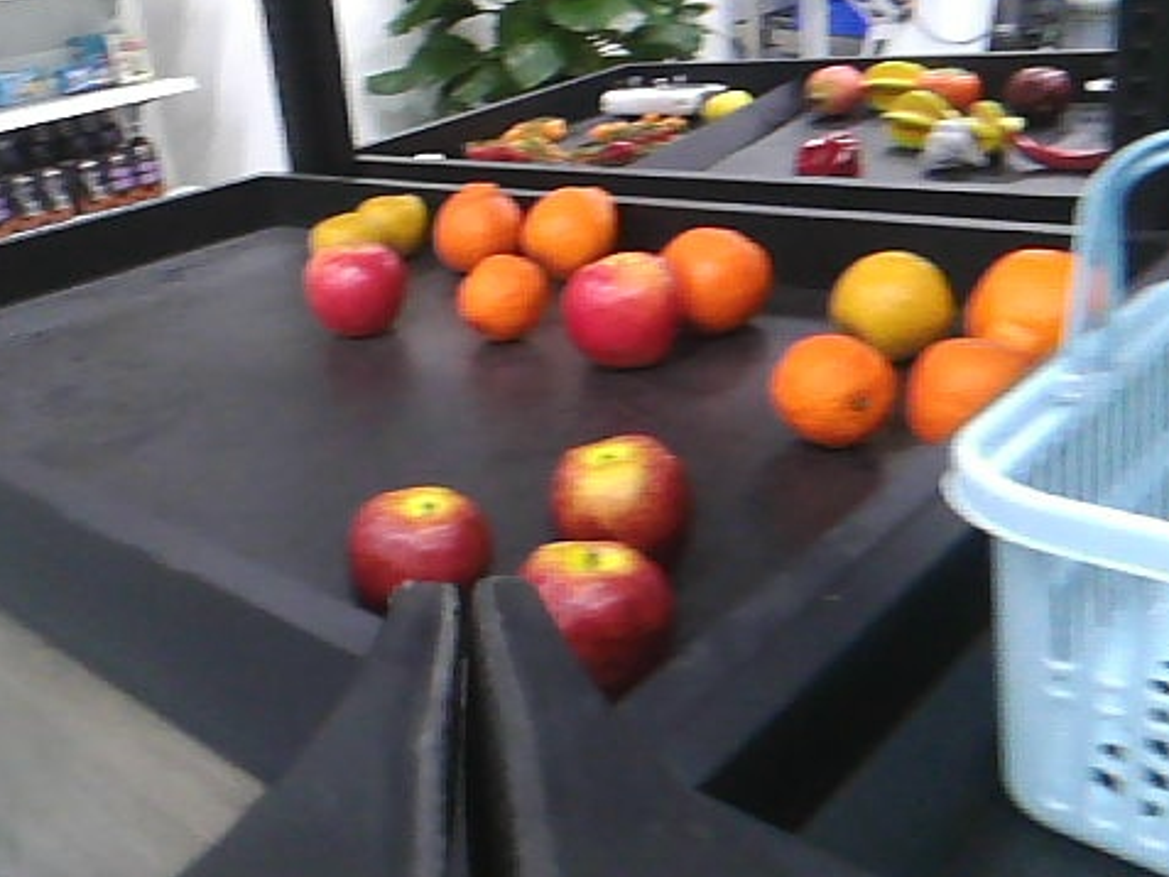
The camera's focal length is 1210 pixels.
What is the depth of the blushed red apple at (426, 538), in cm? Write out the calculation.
Actual span: about 7.3 cm
Edge pixels: (349, 561), (486, 522)
Apparent span = sqrt((486 - 349)^2 + (561 - 522)^2) = 142 px
Depth = focal length * actual span / apparent span = 1210 * 7.3 / 142 = 62.2 cm
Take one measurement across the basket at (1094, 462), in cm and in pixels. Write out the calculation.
Actual span: about 24.5 cm
Edge pixels: (1094, 177), (1094, 843)
Apparent span = 843 - 177 = 666 px
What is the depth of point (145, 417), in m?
1.021
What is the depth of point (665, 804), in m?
0.079
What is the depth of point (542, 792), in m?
0.080
